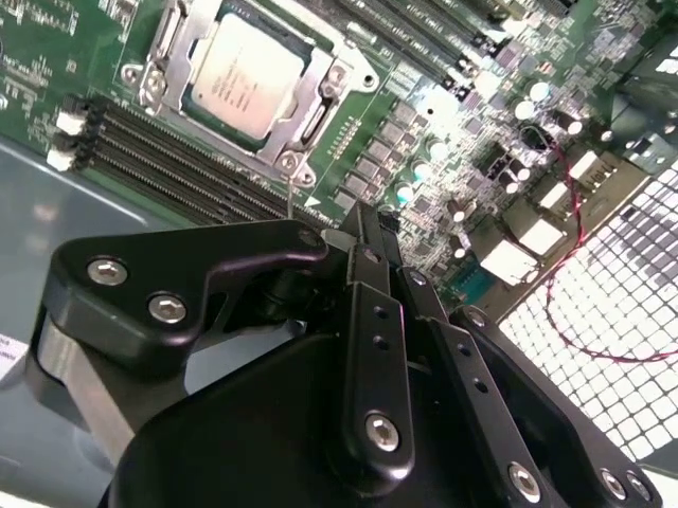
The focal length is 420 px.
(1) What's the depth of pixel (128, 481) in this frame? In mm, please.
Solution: Around 51 mm
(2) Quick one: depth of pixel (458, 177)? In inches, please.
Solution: Around 8.3 in
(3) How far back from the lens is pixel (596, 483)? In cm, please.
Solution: Around 7.6 cm
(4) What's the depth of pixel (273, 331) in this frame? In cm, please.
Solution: Around 11.3 cm
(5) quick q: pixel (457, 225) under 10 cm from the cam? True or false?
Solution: False
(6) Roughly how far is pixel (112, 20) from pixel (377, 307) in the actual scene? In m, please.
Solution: Around 0.179 m
